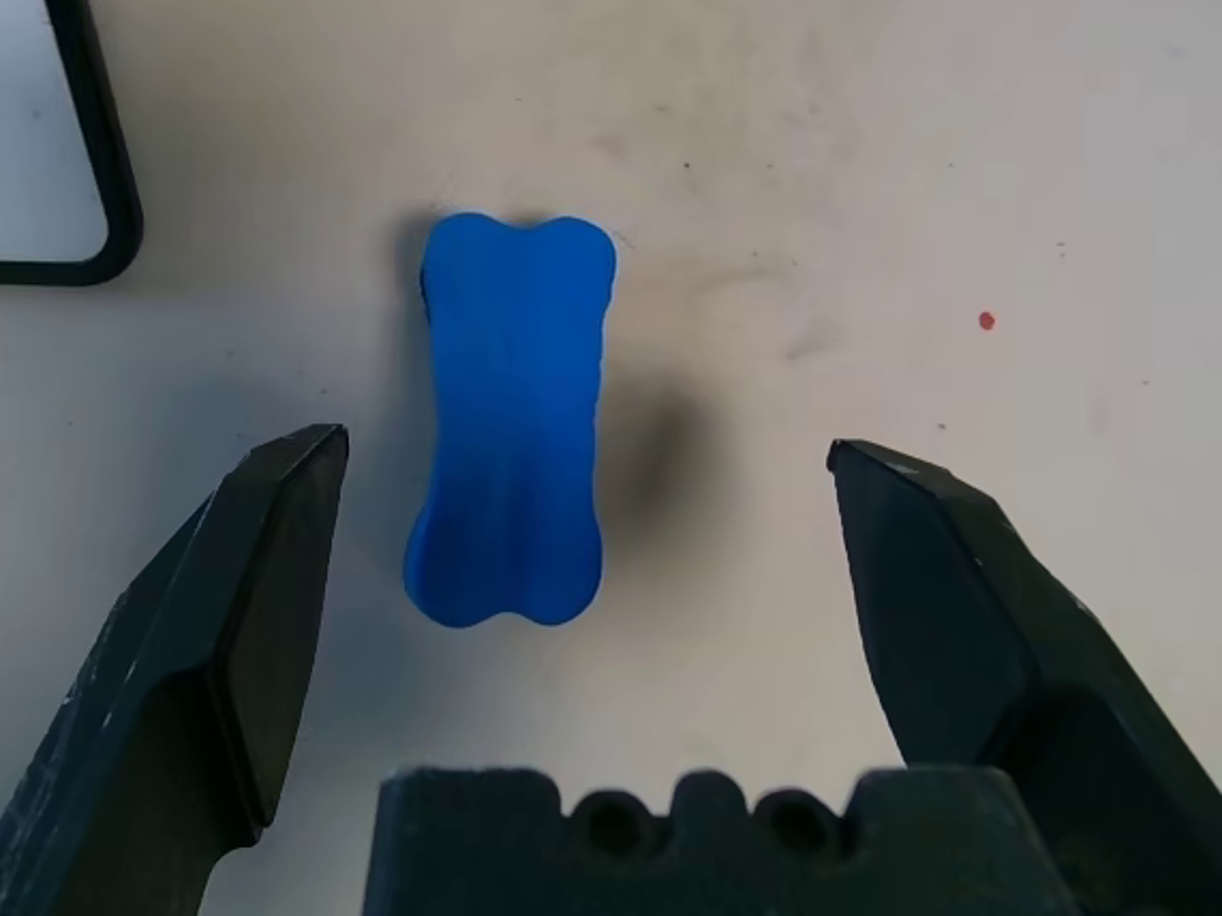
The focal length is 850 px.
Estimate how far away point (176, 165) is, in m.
0.159
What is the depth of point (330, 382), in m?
0.154
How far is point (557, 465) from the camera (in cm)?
13.5
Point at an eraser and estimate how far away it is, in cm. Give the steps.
Position in the image: (514, 414)
Opposite edges: (500, 613), (520, 226)
Apparent size = sqrt((520 - 500)^2 + (613 - 226)^2) = 388 px
Actual size: about 6.3 cm
Distance = focal length * actual size / apparent size = 850 * 6.3 / 388 = 13.8 cm
